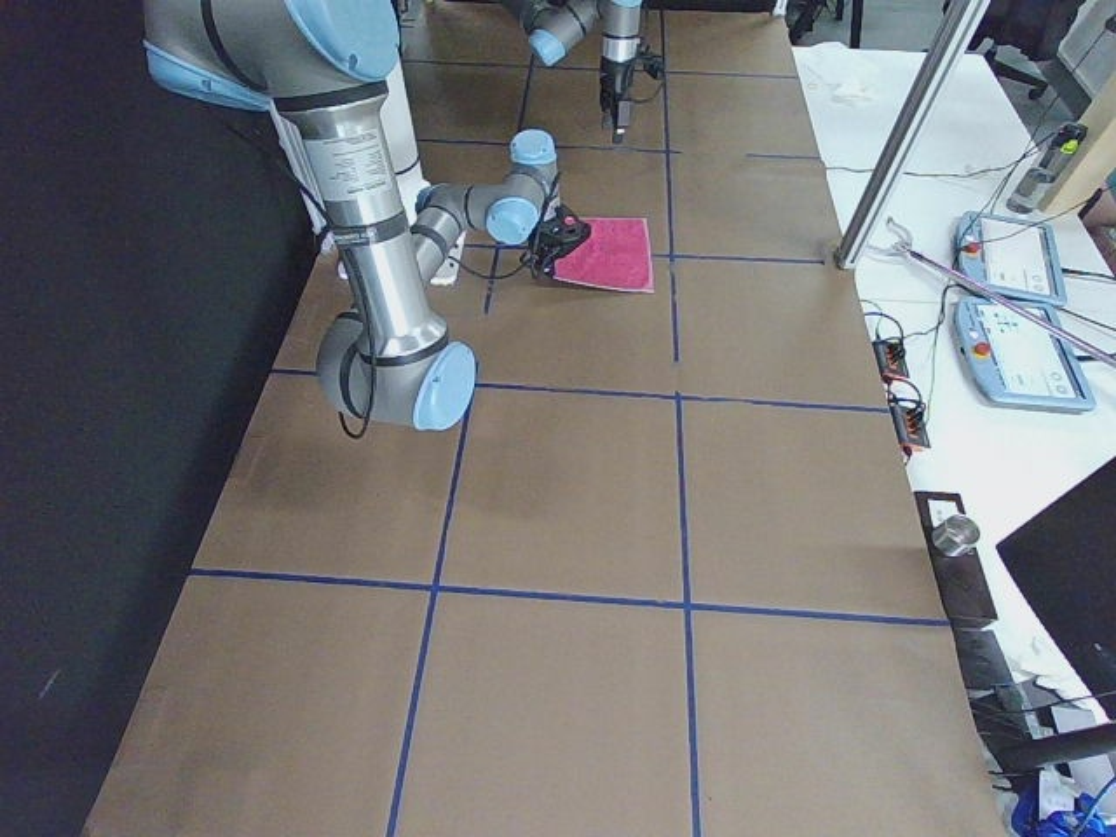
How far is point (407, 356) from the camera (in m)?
0.781
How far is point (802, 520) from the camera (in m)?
1.089
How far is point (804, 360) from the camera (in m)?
1.286
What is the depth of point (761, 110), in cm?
180.8
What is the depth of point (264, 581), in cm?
102.8
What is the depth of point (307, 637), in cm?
97.9
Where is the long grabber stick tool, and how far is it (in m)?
(907, 244), 1.626 m
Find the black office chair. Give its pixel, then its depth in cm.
(1022, 37), 302.2 cm
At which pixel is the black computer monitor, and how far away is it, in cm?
(1066, 555), 87.7 cm
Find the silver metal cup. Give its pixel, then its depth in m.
(958, 534), 1.086 m
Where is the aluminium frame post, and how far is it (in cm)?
(961, 28), 101.5 cm
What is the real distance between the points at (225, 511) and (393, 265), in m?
0.620
